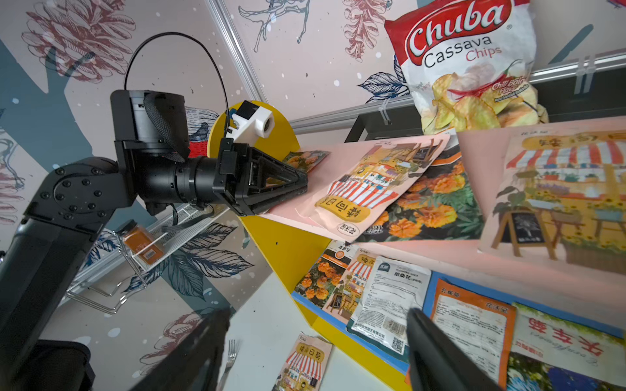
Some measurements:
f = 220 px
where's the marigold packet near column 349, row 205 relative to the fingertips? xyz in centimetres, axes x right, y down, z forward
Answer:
(3.9, -3.7, 15.3)
